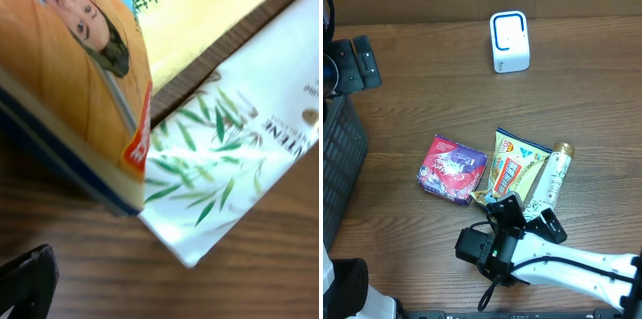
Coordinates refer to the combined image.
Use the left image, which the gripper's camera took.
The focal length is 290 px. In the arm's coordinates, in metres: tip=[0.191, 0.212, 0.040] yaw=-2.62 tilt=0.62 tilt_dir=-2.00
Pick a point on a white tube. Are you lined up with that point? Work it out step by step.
White tube: at (268, 141)
Spot straight below the gripper: (152, 230)
Offset right in the image: about 0.047 m
Offset up in the image: about 0.039 m
Image right, in the arm's axes = (cos(yaw), sin(yaw)) = (cos(-2.62), sin(-2.62)) = (-0.867, -0.498)
Image up, in the arm's axes = (-sin(yaw), cos(yaw)) = (0.498, -0.867)
Move = offset right * image right + offset up * image up = 0.047 * (-0.867, -0.498) + 0.039 * (0.498, -0.867) = (-0.021, -0.057) m
Target = tip + move = (0.191, 0.212) + (-0.021, -0.057) = (0.170, 0.155) m
Distance to move = sqrt((-0.021)^2 + (-0.057)^2) = 0.061 m
Lined up (within 0.02 m)? 0.061 >= 0.02, so no
